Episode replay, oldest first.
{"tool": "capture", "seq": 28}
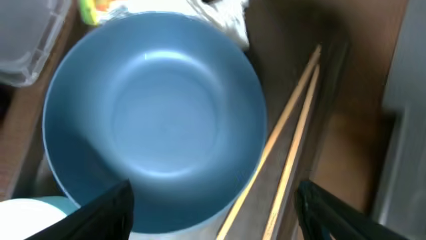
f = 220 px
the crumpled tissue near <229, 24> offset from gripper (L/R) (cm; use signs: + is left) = -2
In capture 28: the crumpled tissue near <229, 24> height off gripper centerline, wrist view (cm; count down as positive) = -7
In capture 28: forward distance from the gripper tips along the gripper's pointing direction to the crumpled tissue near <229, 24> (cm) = 17
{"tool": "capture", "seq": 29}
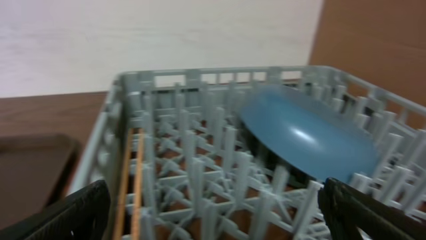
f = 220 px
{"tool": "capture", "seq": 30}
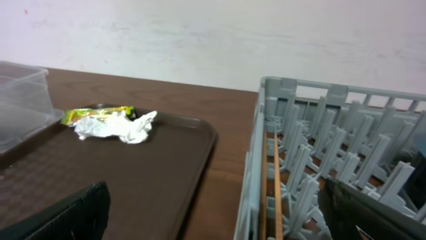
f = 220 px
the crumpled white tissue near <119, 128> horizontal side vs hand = left
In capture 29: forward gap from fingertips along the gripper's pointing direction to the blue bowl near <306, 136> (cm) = 13
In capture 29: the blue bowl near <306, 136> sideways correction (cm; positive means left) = -10
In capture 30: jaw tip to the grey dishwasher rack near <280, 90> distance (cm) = 38
